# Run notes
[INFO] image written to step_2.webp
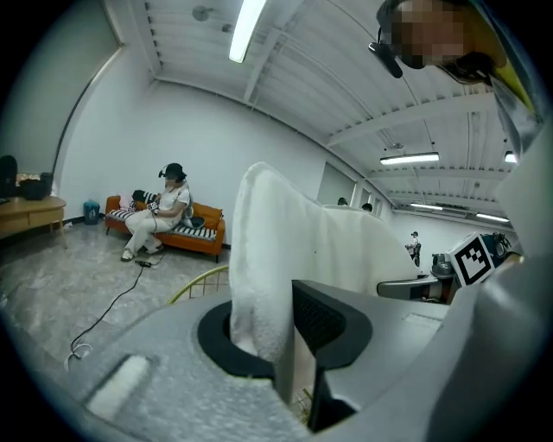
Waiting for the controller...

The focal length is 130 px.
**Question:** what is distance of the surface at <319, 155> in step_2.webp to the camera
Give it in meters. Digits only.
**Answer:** 2.83

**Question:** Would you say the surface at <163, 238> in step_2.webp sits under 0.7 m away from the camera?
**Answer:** no

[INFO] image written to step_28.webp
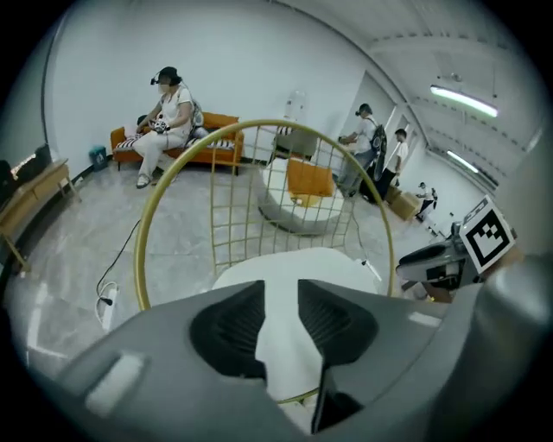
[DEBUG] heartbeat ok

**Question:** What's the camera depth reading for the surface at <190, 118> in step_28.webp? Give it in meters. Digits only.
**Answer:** 1.09

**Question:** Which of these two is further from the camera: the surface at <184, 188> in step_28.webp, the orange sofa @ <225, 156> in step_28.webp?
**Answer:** orange sofa @ <225, 156> in step_28.webp

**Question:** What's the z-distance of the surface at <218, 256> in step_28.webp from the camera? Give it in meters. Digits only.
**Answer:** 0.75

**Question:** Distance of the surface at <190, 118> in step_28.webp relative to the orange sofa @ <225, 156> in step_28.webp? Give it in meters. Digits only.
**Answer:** 0.62

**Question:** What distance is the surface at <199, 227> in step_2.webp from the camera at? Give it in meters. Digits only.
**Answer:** 1.70

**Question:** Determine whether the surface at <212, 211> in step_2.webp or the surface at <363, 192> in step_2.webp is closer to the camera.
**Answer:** surface at <212, 211> in step_2.webp

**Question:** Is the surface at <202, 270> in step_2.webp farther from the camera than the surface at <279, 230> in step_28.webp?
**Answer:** yes

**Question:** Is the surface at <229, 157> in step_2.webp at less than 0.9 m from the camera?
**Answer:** no

